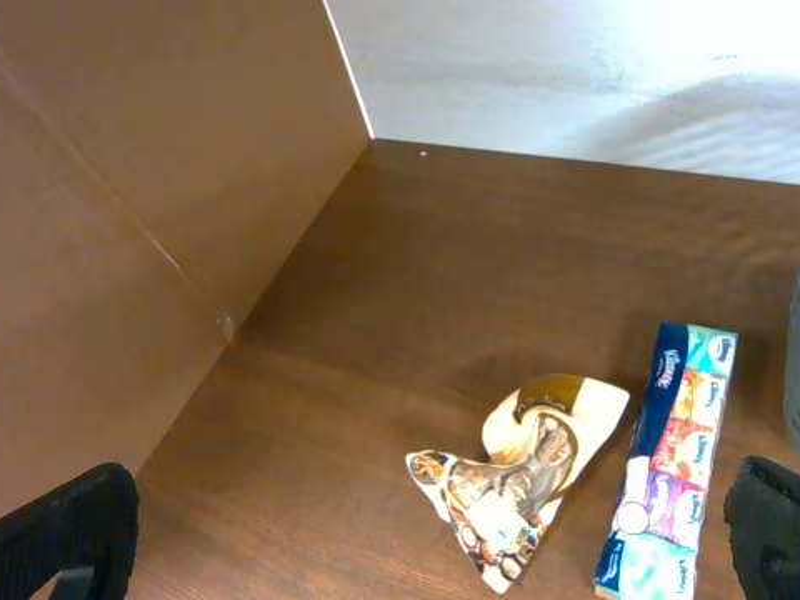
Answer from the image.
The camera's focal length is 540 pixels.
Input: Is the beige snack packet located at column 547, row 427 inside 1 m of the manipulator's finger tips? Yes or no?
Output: Yes.
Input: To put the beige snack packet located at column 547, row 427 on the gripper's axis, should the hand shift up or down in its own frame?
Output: Down.
